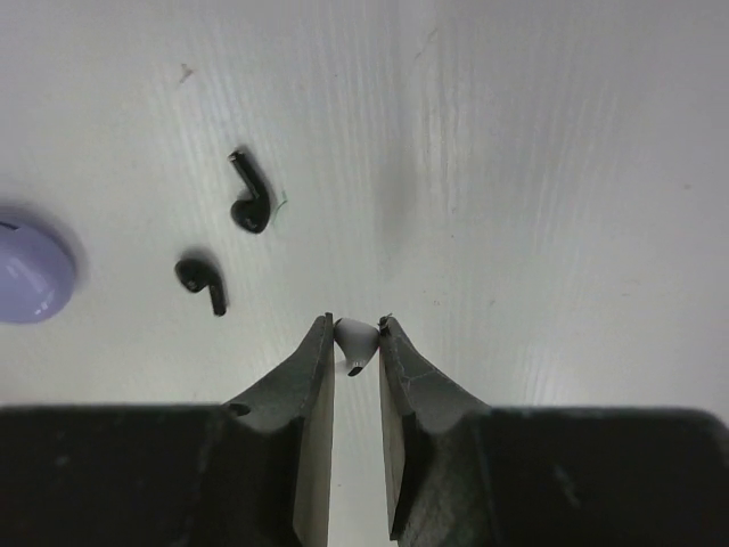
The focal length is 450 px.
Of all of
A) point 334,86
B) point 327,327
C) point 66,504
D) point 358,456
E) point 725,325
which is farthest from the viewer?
point 358,456

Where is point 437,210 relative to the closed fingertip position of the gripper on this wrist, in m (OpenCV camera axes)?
(0.032, -0.043, 0.033)

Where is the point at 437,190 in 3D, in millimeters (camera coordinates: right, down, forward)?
(29, -34, 178)

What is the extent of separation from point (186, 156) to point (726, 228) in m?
0.22

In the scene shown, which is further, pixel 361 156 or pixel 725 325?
pixel 725 325

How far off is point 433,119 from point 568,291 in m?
0.10

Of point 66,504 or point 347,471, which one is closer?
point 66,504

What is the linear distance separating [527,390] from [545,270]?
78 millimetres

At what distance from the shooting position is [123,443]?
0.107ft

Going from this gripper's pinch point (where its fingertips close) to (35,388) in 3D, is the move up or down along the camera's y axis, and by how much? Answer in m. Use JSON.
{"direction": "down", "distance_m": 0.045}

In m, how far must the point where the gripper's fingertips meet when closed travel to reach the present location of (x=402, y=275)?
0.06

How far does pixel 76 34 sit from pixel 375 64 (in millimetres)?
100

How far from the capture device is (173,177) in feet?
0.57

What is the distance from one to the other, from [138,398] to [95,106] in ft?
0.52

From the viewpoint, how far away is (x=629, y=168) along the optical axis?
17.2 cm

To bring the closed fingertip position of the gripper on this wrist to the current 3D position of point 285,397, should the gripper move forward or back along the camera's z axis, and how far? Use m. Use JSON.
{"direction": "back", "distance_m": 0.068}

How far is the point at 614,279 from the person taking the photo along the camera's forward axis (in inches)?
7.91

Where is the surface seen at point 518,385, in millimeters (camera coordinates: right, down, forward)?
(83, 60, 239)

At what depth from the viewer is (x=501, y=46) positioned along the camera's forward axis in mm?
149

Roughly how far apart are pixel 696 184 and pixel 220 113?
18.7 cm

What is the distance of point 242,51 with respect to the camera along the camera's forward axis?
5.91 inches

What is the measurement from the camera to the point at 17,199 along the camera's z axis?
0.18 meters

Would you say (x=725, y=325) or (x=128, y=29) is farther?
(x=725, y=325)

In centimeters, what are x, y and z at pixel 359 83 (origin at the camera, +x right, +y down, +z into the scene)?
(-0.2, -6.7, 15.6)

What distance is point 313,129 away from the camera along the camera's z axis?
0.540 feet

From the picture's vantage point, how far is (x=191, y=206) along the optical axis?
182 mm

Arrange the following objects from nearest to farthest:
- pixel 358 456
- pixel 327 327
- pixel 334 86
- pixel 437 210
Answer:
pixel 327 327, pixel 334 86, pixel 437 210, pixel 358 456
